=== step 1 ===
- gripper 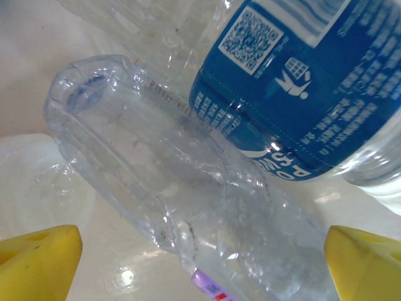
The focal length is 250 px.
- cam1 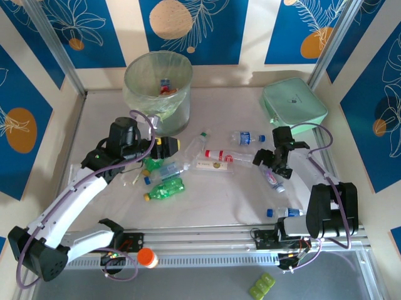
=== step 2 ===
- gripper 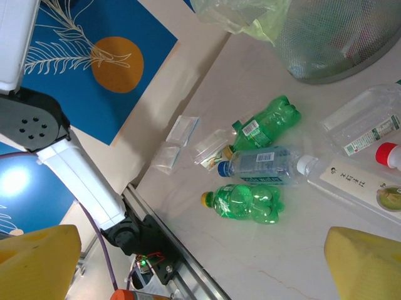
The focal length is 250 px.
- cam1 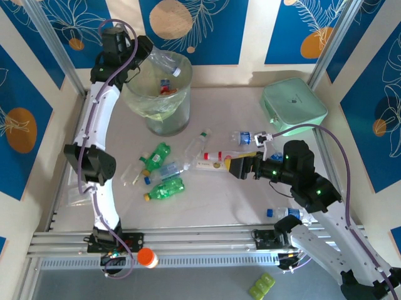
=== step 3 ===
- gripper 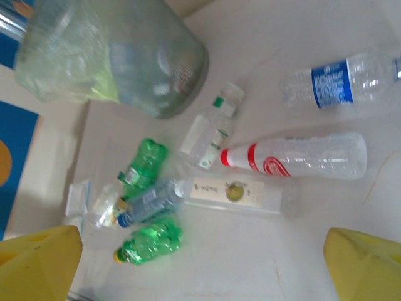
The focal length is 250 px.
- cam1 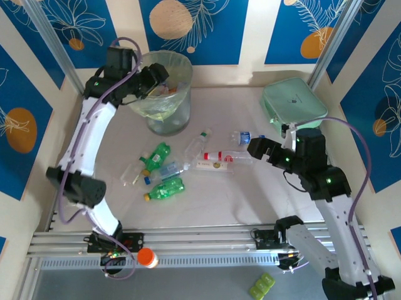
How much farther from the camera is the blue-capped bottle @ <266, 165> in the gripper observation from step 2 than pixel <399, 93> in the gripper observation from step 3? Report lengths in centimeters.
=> 9.4 centimetres.
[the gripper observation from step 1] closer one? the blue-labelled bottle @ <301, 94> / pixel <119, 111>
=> The blue-labelled bottle @ <301, 94>.
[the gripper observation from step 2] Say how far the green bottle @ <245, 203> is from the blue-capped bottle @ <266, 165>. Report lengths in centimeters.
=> 6.9 centimetres.
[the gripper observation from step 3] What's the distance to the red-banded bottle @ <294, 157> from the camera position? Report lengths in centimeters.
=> 31.1 centimetres.
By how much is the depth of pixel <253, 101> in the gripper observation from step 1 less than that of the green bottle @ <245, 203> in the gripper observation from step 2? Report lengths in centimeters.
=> 32.9 centimetres.
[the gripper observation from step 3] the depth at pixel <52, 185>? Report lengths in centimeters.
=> 79.8 centimetres.
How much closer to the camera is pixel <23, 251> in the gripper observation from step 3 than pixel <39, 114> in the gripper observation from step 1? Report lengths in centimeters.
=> 7.1 centimetres.
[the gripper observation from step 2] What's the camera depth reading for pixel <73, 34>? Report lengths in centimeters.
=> 65.4 centimetres.
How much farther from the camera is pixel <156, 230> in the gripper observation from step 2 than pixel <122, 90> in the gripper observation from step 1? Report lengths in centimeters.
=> 44.7 centimetres.
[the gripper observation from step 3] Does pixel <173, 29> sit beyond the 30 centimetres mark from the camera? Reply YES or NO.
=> YES.
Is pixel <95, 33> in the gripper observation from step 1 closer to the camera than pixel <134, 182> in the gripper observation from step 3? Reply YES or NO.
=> YES.
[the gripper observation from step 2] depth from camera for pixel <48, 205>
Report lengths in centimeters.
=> 72.5 centimetres.
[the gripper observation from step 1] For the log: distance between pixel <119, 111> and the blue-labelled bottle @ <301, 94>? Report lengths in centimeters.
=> 9.9 centimetres.
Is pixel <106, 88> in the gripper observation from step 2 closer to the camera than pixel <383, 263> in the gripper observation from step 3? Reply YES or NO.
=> NO.
